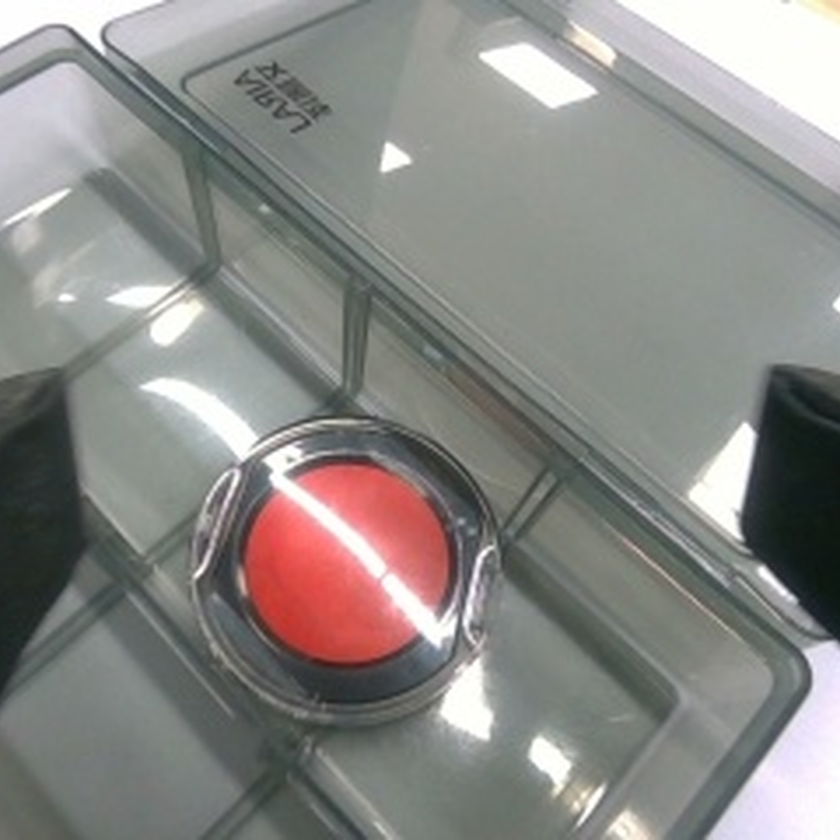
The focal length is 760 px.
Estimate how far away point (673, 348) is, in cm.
18.5
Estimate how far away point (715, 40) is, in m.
0.24
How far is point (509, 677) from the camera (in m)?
0.15
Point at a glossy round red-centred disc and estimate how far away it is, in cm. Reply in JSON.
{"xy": [348, 568], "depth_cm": 15.1}
